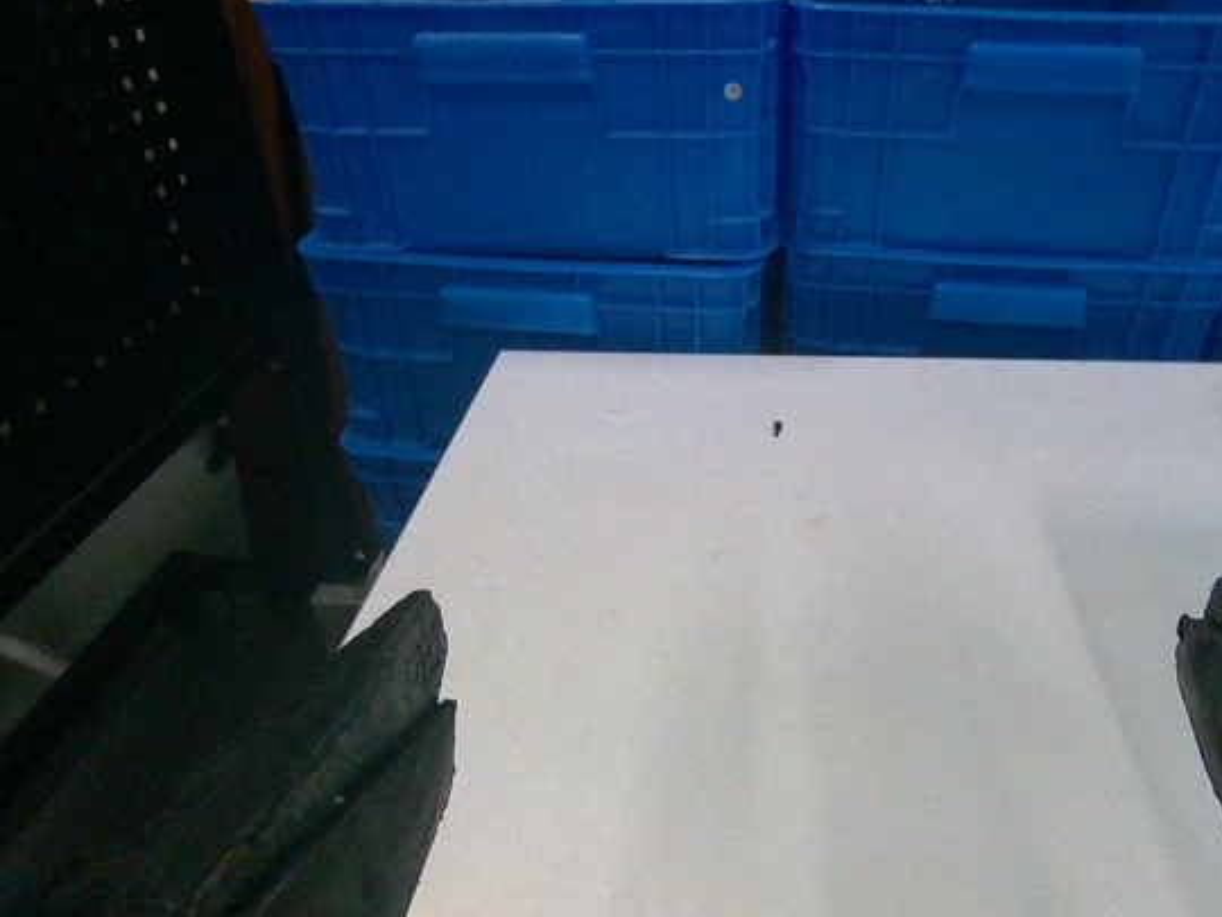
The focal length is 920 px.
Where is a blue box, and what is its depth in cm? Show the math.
Position in the image: (501, 100)
Opposite edges: (289, 98), (776, 103)
Span in pixels = √((776 - 289)² + (103 - 98)²) = 487 px
Actual span ≈ 30.3 cm
Distance from the camera = focal length × actual span / span in pixels = 920 × 30.3 / 487 = 57.2 cm
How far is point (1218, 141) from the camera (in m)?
0.565
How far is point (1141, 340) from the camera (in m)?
0.634
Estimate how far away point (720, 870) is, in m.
0.298
